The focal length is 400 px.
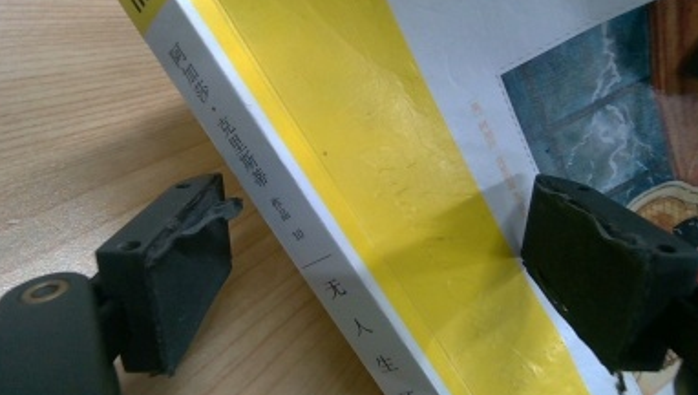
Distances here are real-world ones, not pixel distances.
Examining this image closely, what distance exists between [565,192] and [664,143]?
0.044 m

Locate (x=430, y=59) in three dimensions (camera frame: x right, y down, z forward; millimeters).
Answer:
(19, -32, 93)

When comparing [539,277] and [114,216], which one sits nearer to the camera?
[539,277]

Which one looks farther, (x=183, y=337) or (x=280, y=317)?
(x=280, y=317)

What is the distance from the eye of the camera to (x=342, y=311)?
3.69 inches

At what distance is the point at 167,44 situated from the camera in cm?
8.0

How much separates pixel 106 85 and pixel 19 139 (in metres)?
0.032

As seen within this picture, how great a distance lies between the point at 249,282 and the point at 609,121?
109 millimetres

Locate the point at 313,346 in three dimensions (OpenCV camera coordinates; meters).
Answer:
(-0.011, 0.046, 0.121)

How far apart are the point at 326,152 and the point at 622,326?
0.064m

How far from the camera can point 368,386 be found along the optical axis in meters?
0.123

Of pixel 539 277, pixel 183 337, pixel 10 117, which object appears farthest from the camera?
pixel 10 117

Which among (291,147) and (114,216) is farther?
(114,216)

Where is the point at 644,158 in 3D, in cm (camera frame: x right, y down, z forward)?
(7.7, -1.0, 10.2)

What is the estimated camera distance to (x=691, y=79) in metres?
0.096

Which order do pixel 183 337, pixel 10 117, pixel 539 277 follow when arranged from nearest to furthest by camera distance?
pixel 183 337 < pixel 539 277 < pixel 10 117

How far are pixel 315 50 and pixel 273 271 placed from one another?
71mm

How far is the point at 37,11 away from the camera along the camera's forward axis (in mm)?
131

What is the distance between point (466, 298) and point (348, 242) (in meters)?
0.031

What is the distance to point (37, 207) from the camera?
103 millimetres

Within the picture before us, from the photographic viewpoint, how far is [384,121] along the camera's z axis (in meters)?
0.090

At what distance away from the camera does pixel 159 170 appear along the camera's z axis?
0.410 feet

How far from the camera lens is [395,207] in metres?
0.092
